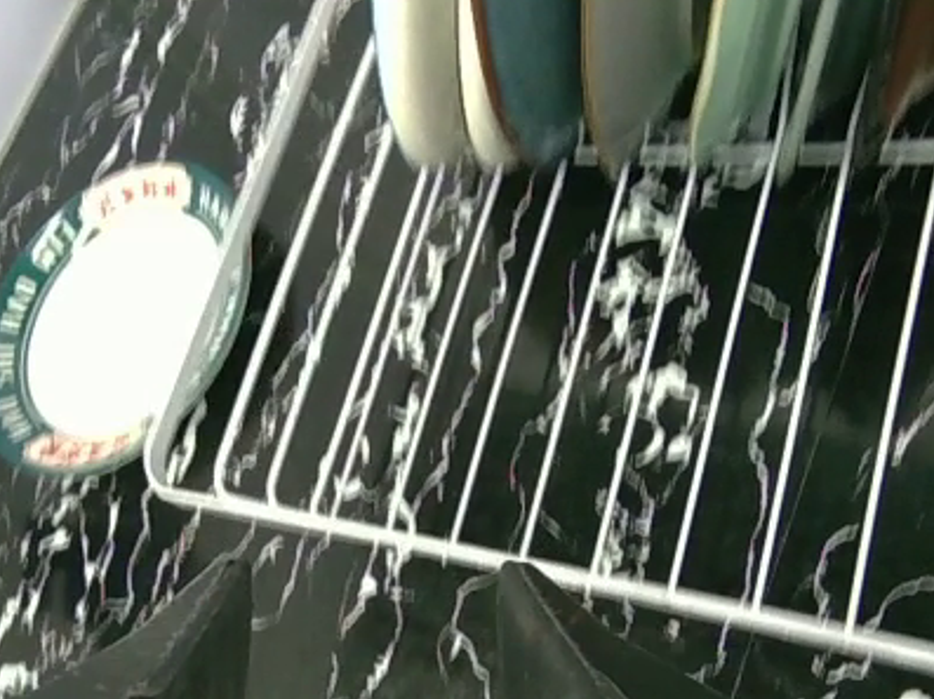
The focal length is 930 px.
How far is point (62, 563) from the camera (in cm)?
50.7
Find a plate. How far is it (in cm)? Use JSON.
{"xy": [99, 307], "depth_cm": 55.8}
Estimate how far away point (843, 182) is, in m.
0.371
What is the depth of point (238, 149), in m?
0.560
